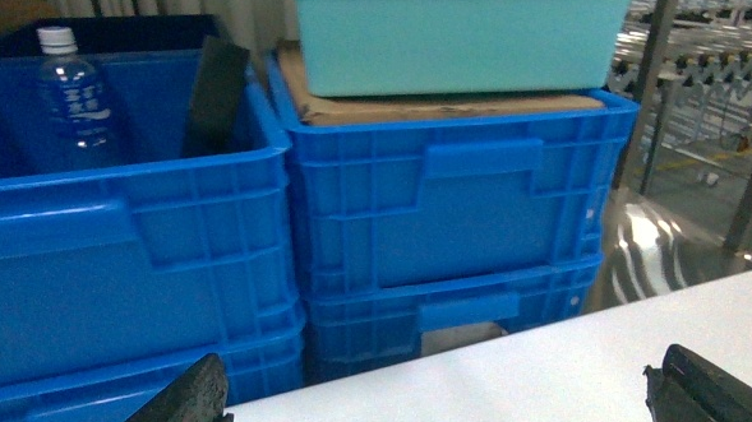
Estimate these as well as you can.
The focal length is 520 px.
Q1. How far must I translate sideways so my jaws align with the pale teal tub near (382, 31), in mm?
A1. 17 millimeters to the left.

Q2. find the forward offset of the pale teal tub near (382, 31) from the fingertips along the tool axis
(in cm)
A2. Approx. 40.4 centimeters.

